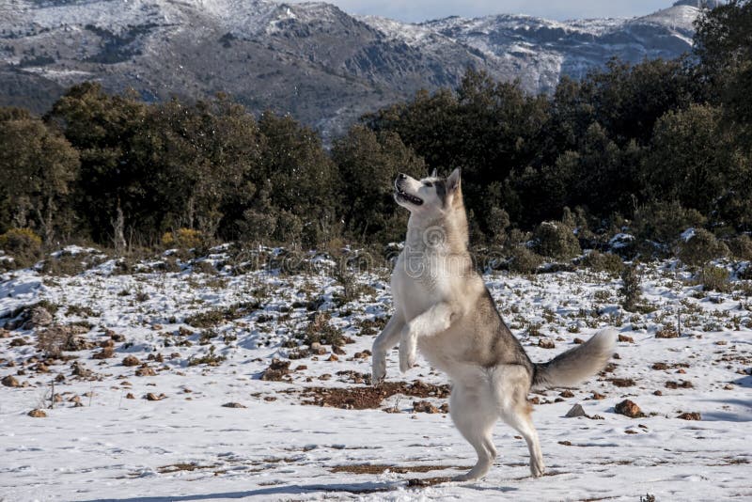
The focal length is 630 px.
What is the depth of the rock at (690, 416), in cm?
683.6
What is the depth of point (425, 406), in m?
7.742
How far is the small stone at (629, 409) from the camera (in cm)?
708.6
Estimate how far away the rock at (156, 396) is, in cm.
825.8
